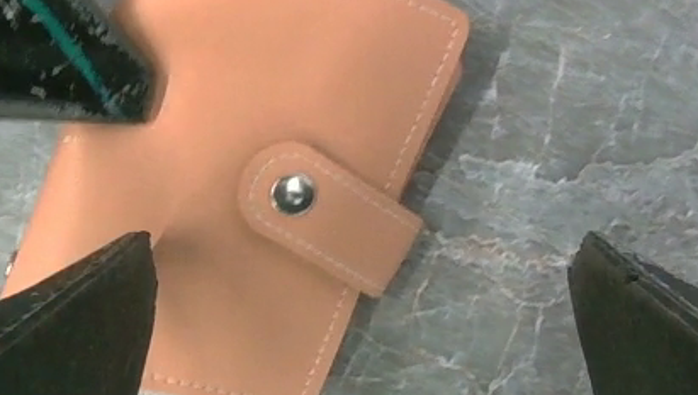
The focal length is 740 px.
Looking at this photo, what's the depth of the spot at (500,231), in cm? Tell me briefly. Looking through the camera, the spot at (500,231) is about 18.7 cm away.
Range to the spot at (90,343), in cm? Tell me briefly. Relative to the camera, the spot at (90,343) sits at a depth of 11.5 cm.
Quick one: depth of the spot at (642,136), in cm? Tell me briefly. The spot at (642,136) lies at roughly 18.5 cm from the camera.
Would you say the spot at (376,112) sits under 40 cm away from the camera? Yes
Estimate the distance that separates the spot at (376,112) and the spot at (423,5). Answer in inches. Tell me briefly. The spot at (376,112) and the spot at (423,5) sit about 1.0 in from each other.
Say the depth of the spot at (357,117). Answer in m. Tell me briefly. Looking through the camera, the spot at (357,117) is about 0.162 m away.
